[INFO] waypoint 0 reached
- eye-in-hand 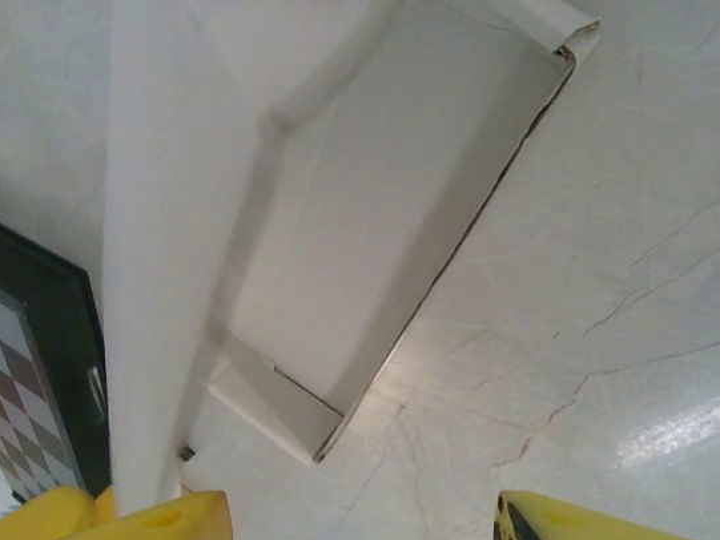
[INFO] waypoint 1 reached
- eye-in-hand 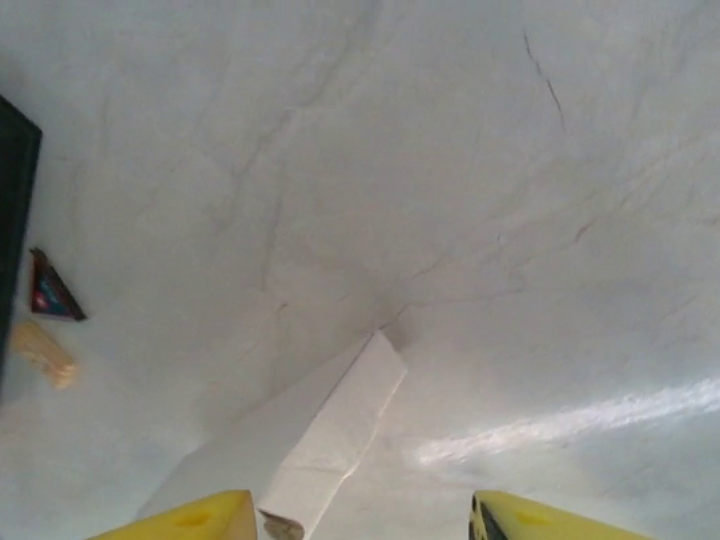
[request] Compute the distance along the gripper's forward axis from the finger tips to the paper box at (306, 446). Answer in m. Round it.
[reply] 0.09 m.
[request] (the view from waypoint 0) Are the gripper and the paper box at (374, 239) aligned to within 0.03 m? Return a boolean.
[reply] True
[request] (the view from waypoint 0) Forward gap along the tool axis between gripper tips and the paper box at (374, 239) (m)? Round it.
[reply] 0.12 m.
